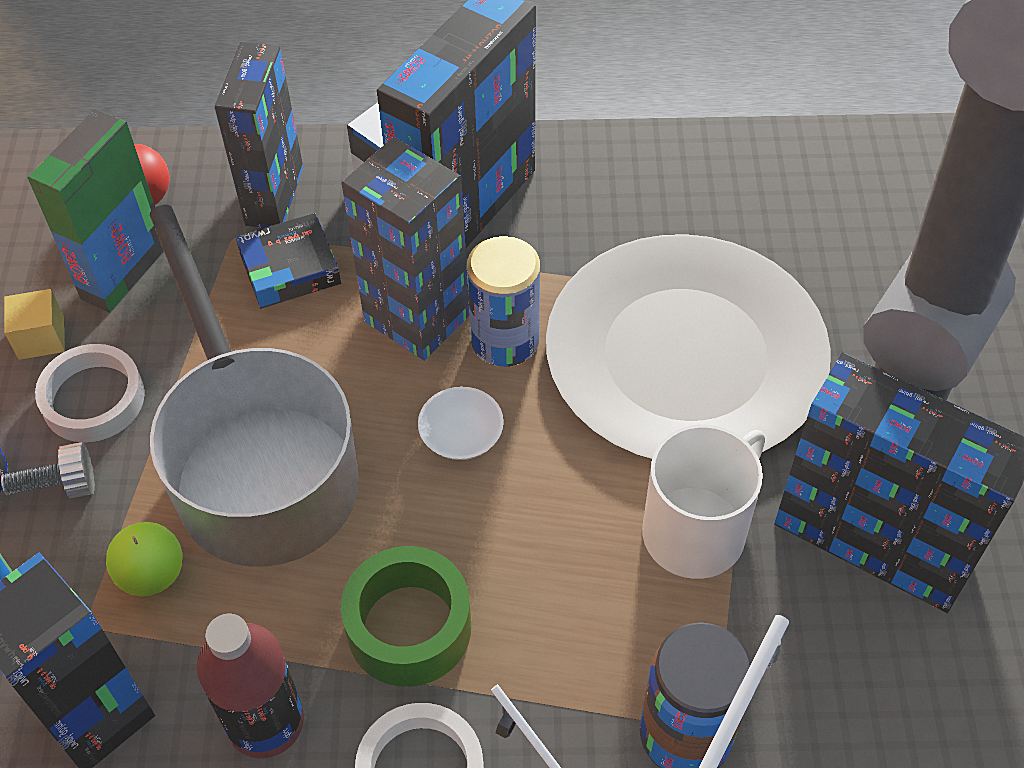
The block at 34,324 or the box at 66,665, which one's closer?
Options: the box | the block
the box
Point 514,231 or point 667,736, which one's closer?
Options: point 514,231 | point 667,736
point 667,736
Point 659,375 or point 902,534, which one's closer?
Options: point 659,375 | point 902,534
point 902,534
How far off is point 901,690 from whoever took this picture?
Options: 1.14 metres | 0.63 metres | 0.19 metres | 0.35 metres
1.14 metres
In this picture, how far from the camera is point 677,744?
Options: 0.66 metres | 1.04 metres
1.04 metres
